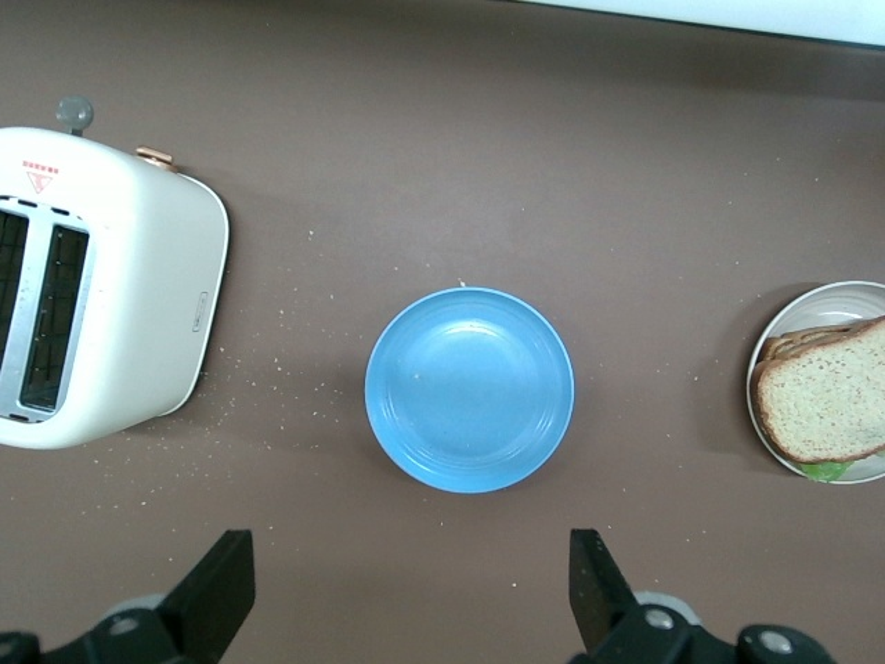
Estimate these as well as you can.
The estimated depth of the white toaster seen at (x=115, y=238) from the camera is 0.36 m.
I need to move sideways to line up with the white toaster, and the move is 0.21 m to the left.
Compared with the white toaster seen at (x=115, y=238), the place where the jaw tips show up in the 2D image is lower.
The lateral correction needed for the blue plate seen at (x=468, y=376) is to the right.
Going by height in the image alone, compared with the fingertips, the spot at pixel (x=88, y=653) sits lower.
